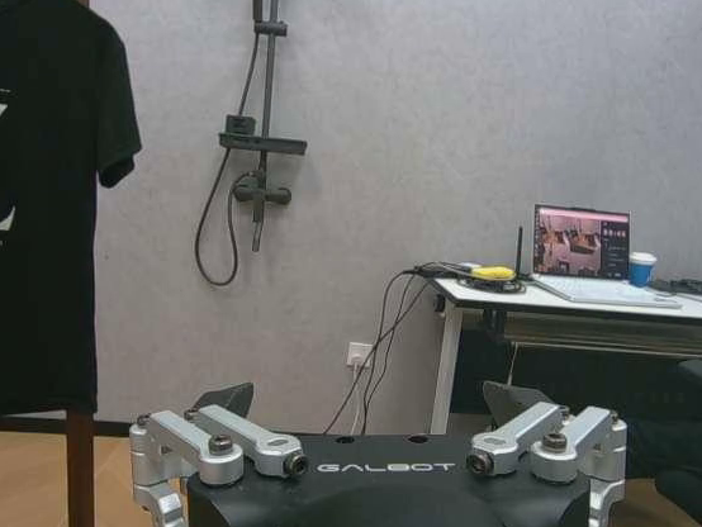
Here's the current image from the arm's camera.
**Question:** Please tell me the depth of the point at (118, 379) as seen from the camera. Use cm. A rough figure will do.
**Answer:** around 178 cm

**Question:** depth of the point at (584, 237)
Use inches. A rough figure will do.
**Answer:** around 65 in

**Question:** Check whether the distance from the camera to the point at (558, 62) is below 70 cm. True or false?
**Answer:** false

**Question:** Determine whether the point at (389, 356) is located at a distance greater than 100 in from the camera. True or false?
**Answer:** false

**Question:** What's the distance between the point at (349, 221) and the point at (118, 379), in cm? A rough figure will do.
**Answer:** around 101 cm

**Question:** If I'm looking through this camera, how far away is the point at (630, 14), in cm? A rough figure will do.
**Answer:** around 173 cm

